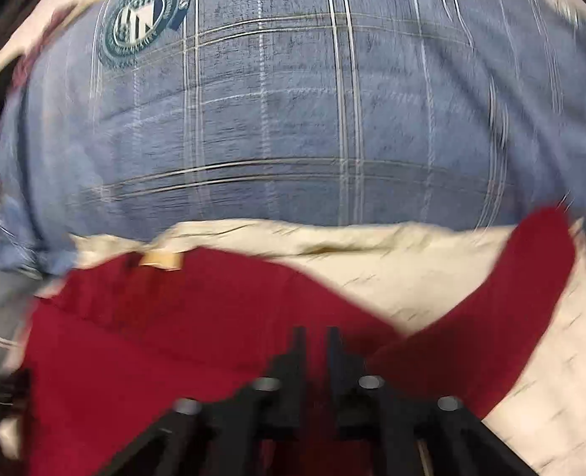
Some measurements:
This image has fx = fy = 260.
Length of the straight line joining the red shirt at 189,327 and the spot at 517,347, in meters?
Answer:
0.232 meters.
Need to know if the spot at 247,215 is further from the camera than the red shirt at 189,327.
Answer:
Yes.
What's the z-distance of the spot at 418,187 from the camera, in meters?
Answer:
0.221 meters.
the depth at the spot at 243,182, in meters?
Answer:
0.245 meters.
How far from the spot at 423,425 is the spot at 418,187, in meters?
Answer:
0.211 meters.
